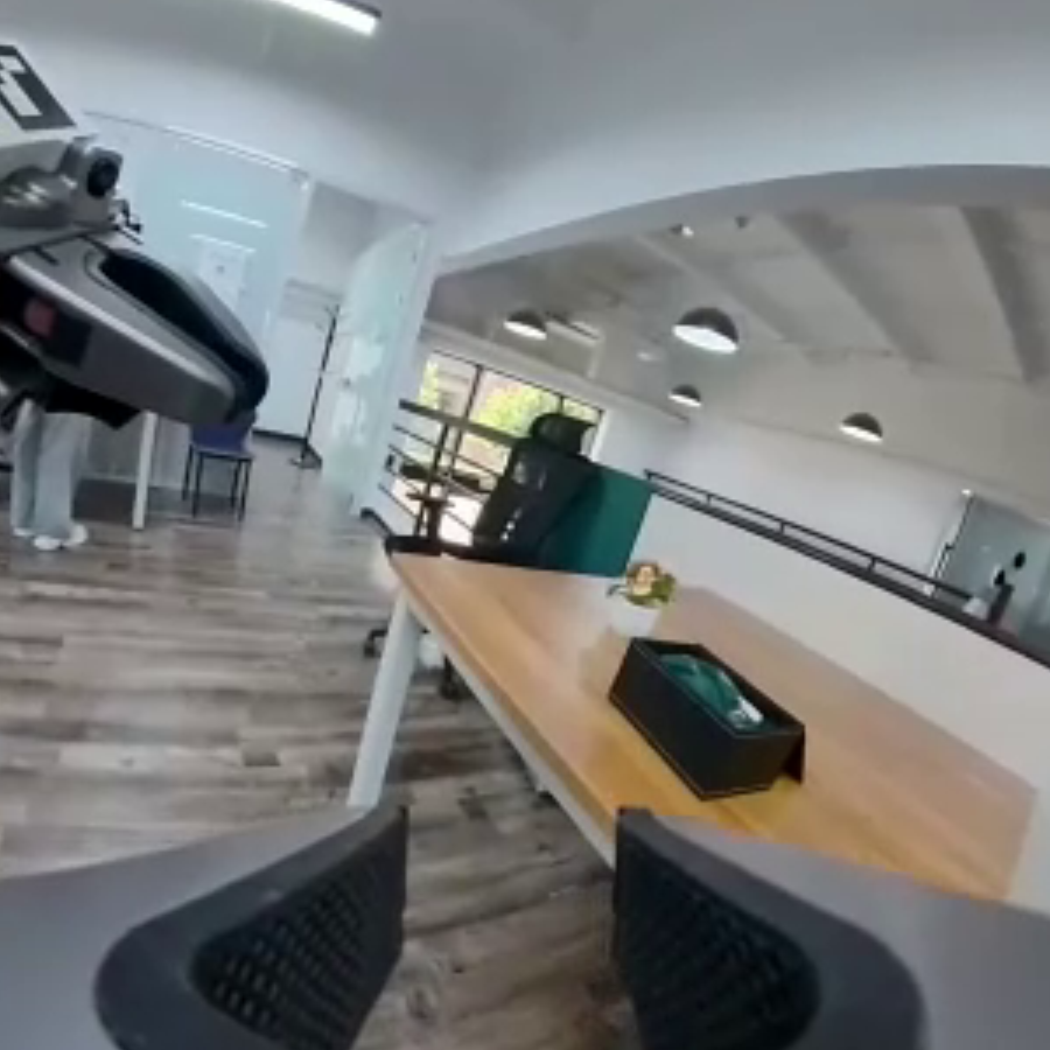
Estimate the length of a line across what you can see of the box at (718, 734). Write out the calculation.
Physical span ≈ 23.4 cm
Edge pixels: (623, 657), (773, 778)
Span in the image = √((773 - 623)² + (778 - 657)²) = 193 px
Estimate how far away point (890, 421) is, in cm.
581.1
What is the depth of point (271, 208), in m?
3.110
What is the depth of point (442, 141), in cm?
340.8
